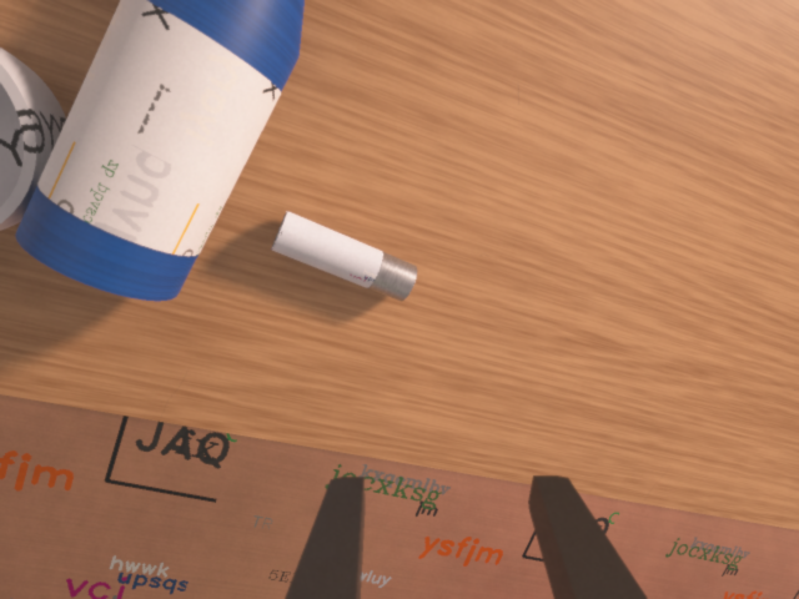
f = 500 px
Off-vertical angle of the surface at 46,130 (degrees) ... 2°
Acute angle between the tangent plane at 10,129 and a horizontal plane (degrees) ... 0°
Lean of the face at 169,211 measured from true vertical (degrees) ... 57°
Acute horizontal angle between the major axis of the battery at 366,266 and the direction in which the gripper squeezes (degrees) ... 25°
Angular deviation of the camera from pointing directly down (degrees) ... 19°
